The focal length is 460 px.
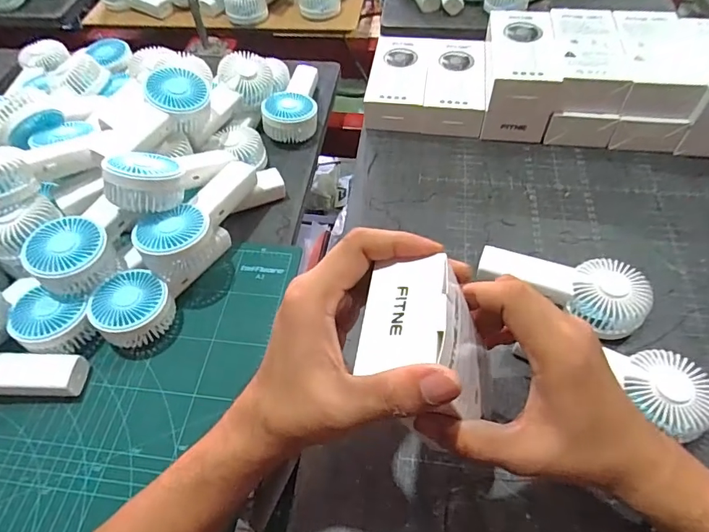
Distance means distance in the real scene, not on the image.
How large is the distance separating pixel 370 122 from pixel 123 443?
41.7 centimetres

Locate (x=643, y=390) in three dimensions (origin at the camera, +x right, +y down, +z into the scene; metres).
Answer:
(0.210, 0.090, 0.331)

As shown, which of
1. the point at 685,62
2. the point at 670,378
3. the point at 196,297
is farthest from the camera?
the point at 685,62

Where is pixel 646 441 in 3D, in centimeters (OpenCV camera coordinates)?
(16.5, 9.9, 25.7)

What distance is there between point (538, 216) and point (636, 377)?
191 mm

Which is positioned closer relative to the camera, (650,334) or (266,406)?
(266,406)

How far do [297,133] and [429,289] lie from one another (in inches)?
14.36

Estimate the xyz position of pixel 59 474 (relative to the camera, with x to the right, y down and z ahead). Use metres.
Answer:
(-0.222, 0.157, 0.343)

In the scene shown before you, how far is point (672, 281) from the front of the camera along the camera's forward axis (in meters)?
0.420

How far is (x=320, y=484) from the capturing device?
332 millimetres

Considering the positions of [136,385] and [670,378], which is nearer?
[670,378]

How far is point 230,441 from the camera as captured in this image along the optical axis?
0.249m

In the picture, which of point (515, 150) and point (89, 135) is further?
point (515, 150)

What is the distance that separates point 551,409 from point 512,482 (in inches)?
4.42

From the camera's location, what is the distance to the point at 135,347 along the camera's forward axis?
1.311ft

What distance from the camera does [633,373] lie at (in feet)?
1.112

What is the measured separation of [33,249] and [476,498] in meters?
0.398

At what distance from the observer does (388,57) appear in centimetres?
58.2

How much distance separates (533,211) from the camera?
47.6 centimetres

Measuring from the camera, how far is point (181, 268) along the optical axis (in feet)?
1.354

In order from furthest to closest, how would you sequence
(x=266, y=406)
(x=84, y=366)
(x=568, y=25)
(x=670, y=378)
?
(x=568, y=25) → (x=84, y=366) → (x=670, y=378) → (x=266, y=406)

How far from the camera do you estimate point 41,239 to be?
1.256 feet
